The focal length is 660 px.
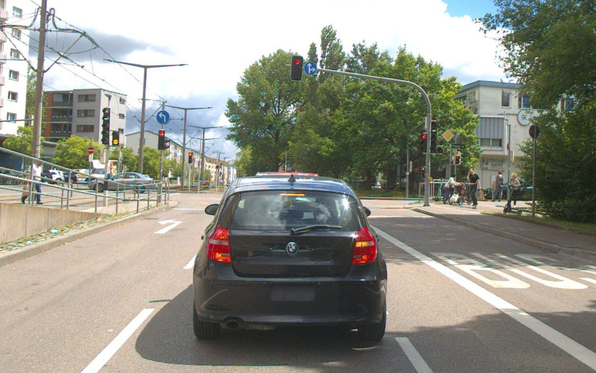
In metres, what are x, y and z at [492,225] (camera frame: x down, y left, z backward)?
(1.03, -5.36, -18.21)

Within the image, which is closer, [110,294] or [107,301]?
[107,301]

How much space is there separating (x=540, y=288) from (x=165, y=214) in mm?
15468

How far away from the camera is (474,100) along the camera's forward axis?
63295 mm

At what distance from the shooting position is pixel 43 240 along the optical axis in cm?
1237

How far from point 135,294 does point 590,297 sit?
560 cm

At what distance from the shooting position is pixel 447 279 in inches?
372

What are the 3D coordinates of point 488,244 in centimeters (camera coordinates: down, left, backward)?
(120, -410, -1423)

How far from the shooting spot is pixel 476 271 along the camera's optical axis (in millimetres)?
10186

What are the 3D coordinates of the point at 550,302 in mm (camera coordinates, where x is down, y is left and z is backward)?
(1309, -2996, -7860)

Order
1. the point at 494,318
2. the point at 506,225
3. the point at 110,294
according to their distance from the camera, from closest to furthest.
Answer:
the point at 494,318 → the point at 110,294 → the point at 506,225

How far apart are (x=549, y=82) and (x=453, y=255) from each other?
4.51 m

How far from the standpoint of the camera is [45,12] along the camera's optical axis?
28395 mm

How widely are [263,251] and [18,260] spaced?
6.62m

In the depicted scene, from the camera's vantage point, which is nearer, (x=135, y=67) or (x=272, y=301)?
(x=272, y=301)

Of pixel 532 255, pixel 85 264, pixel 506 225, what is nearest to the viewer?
pixel 85 264

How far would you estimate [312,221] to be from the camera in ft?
17.7

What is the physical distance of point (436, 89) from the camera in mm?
57660

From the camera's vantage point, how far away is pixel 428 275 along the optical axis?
32.0ft

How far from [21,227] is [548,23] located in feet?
42.1

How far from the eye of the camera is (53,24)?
28554mm

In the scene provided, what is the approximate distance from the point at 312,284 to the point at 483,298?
356cm

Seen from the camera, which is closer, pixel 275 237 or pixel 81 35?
pixel 275 237
